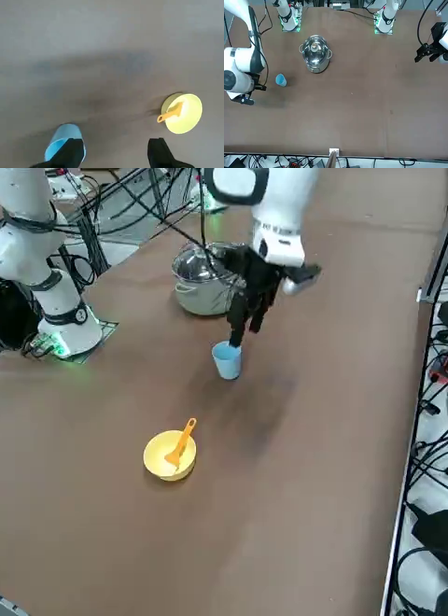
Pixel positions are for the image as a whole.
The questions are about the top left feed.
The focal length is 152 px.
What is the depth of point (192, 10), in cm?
38.2
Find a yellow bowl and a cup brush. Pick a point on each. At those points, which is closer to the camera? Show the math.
Yellow bowl: at (184, 114), depth ~ 46.3 cm
Cup brush: at (170, 113), depth ~ 40.8 cm
Compare the depths: 40.8 < 46.3
Closer: cup brush
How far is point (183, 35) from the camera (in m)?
0.395
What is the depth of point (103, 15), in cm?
32.5
